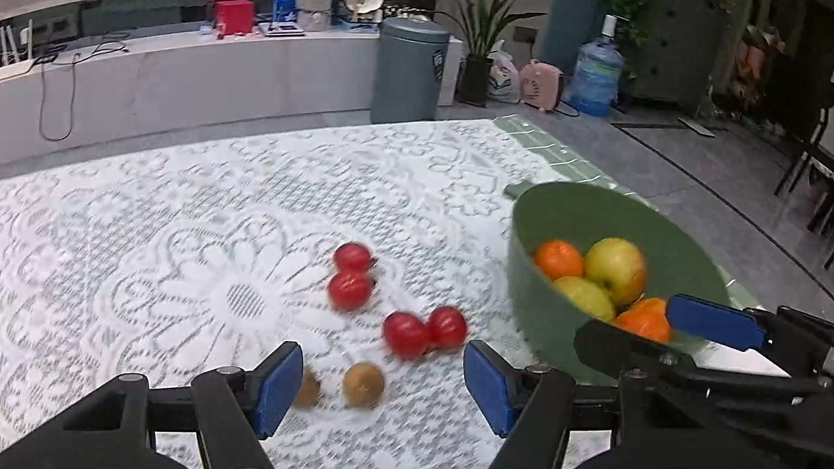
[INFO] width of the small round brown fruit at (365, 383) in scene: 1in.
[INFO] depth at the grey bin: 58in.
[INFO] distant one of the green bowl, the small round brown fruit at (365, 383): The green bowl.
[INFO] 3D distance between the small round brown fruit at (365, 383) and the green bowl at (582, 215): 10in.
